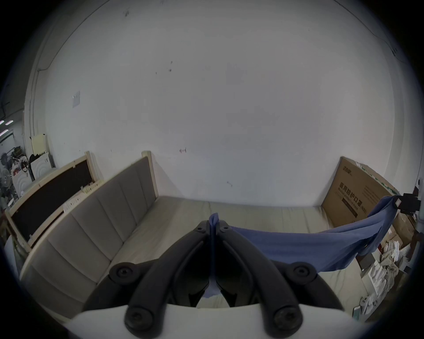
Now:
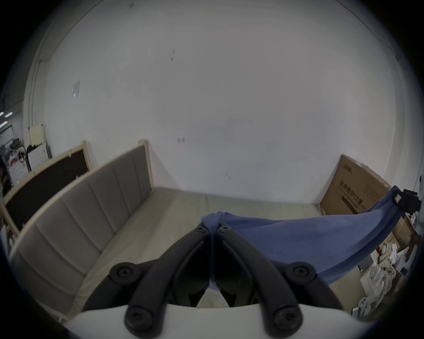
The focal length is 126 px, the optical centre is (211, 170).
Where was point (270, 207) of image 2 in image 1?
[272, 211]
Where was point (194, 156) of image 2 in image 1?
[196, 165]
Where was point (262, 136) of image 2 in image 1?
[262, 144]
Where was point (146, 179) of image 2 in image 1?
[150, 189]
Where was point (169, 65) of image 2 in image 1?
[168, 77]
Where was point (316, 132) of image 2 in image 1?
[315, 137]
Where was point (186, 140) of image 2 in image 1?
[187, 150]
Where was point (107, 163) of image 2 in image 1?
[112, 177]
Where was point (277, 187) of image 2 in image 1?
[278, 192]
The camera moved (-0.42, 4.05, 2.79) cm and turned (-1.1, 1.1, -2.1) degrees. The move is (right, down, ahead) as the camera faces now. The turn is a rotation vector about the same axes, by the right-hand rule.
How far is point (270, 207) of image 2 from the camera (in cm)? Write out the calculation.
Match in image 1: (272, 211)
Lens distortion: too large to triangulate
Depth by eye: about 82.5 cm
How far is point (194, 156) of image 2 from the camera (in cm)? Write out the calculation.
Match in image 1: (196, 165)
Lens distortion: small
Without the rotation = (196, 165) rotated by (1.1, -1.1, 2.1) degrees = (194, 162)
Shift in y = 162 - 156 = 6 px, too small to triangulate
Depth by eye: about 81.9 cm
